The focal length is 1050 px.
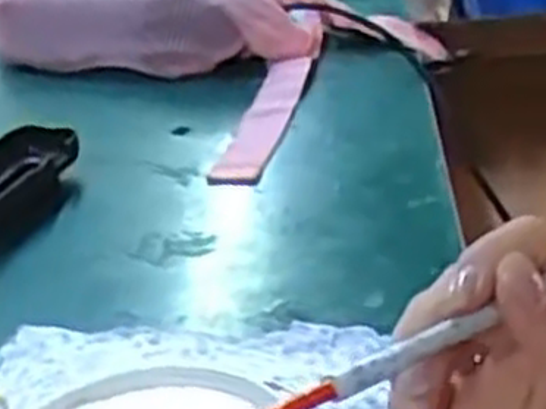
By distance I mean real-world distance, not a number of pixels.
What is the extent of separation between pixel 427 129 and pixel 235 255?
17.2cm

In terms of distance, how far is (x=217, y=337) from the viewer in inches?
18.61

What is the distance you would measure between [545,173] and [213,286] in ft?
1.092

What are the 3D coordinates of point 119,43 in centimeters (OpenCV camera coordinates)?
(-11.3, -11.9, 77.5)

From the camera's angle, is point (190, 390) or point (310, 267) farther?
point (310, 267)

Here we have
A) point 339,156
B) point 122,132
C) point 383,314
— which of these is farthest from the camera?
point 122,132

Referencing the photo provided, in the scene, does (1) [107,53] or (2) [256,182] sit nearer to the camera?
(2) [256,182]

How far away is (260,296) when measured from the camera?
19.65 inches

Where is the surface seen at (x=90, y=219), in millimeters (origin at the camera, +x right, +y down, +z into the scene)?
(-105, 8, 599)

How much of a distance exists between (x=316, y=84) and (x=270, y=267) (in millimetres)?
238

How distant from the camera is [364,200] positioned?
583mm

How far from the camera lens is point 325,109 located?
2.281 ft

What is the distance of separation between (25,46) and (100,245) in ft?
1.017

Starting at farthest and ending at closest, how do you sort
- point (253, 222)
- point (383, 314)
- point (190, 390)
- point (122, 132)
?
point (122, 132)
point (253, 222)
point (383, 314)
point (190, 390)

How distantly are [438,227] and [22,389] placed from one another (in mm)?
223

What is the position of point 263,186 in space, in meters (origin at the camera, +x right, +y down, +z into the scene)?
(-0.006, -0.010, 0.605)

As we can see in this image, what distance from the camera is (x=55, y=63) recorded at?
814 mm

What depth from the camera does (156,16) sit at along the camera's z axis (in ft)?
2.505

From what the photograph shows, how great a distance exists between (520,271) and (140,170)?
40.5 cm

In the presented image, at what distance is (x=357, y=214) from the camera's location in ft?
1.855

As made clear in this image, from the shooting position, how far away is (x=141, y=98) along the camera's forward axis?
2.496ft

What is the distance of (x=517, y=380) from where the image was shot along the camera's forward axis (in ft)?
1.027
